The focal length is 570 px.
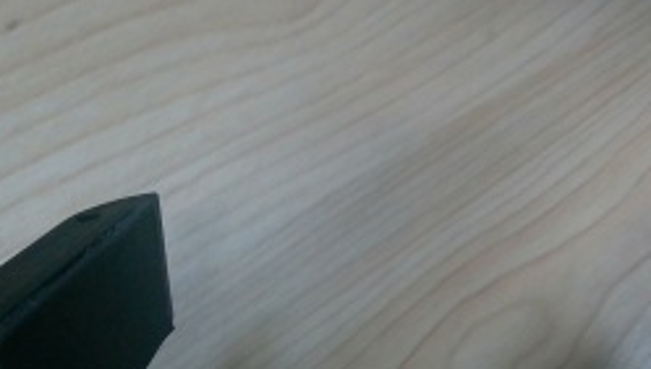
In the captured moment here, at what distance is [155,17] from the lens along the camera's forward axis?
0.16 metres

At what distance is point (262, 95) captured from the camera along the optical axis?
5.69 inches

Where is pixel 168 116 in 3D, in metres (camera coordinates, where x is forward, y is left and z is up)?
(0.143, 0.037, 0.016)

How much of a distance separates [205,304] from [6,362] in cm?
6.4

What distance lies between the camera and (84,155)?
0.14m

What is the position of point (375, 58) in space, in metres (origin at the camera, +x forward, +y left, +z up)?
(0.148, -0.013, 0.033)

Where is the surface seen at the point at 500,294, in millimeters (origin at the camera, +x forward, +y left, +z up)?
(119, -38, -24)

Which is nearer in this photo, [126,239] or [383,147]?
[126,239]

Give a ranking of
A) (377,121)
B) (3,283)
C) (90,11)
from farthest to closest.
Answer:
(90,11) > (377,121) > (3,283)

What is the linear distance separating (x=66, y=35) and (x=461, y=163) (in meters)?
0.11

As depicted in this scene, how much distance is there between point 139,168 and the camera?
0.14m

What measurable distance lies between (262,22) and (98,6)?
44 millimetres

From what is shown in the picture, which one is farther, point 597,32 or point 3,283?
point 597,32

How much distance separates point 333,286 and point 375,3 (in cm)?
8.0

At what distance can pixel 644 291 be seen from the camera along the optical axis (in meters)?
0.12

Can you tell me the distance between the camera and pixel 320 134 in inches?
5.46

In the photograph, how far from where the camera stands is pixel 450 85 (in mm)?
143

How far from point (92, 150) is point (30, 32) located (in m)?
0.04

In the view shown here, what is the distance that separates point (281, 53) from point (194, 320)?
70mm

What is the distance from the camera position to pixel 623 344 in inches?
4.41

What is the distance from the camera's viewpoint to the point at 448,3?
0.15 metres

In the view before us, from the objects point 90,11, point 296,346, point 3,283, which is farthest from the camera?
point 90,11
